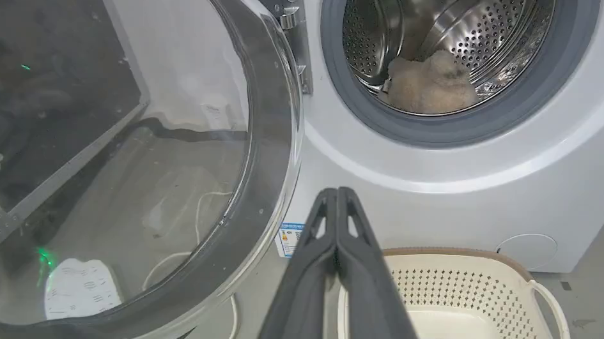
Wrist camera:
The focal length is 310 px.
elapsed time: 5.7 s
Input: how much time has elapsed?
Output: 5.7 s
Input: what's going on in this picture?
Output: A dark gripper is in front of an open front-load washing machine with a fluffy item in the drum and a basket on the floor.
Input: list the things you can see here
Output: A front-load washer with its door open, a fluffy beige item in the drum, a cream basket, a white cable and a dark gripper.
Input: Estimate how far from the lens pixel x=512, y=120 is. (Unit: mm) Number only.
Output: 421
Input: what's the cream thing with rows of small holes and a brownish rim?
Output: It's a plastic laundry basket.
